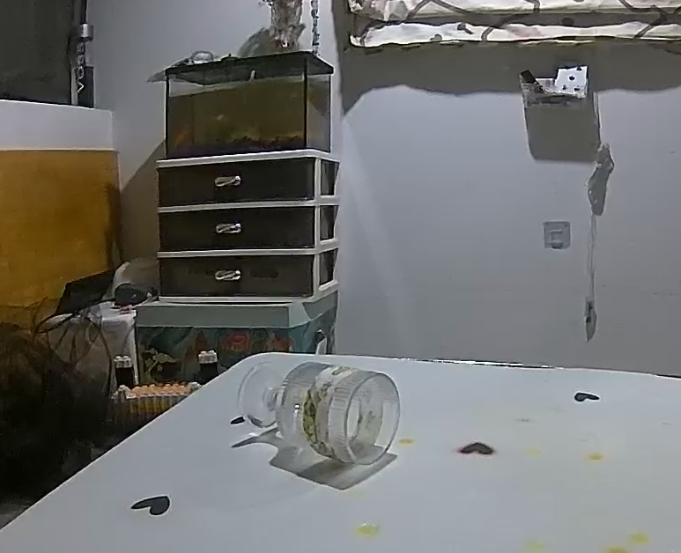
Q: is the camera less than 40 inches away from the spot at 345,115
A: Nope.
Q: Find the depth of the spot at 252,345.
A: I'd say 1201 millimeters.
